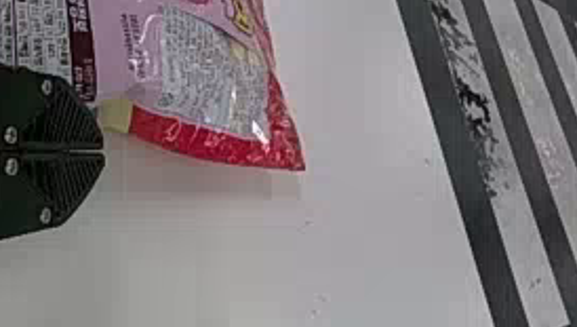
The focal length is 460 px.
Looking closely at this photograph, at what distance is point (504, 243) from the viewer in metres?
2.158

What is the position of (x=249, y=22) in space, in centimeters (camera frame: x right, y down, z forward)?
(-2.6, -9.4, 29.9)

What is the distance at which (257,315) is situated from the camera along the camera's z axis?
0.285m

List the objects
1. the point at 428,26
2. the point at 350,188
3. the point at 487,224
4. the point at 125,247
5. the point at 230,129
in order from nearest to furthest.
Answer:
the point at 125,247 < the point at 230,129 < the point at 350,188 < the point at 487,224 < the point at 428,26

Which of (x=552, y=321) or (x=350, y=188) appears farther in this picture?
(x=552, y=321)

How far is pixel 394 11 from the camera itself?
53.0 cm

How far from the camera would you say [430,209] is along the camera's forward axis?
0.449 meters

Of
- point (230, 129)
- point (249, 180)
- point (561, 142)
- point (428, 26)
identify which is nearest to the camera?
point (230, 129)

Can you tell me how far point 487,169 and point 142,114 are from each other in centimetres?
229.5

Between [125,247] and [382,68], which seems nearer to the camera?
[125,247]

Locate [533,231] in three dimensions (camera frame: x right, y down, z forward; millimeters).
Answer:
(1208, 332, 2396)

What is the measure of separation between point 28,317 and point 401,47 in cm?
44.3

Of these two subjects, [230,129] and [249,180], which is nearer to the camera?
[230,129]

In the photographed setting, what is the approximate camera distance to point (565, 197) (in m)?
2.822

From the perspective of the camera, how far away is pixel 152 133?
0.235 metres

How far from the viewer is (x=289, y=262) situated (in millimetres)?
315

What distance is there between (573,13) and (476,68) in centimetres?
265.2

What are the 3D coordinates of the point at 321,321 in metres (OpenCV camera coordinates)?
(0.021, 0.107, 0.317)

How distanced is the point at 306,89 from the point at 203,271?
0.183 metres

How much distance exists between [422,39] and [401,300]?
2.111 meters

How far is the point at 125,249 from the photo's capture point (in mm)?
241

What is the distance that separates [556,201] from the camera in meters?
2.720

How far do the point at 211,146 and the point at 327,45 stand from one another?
0.207m
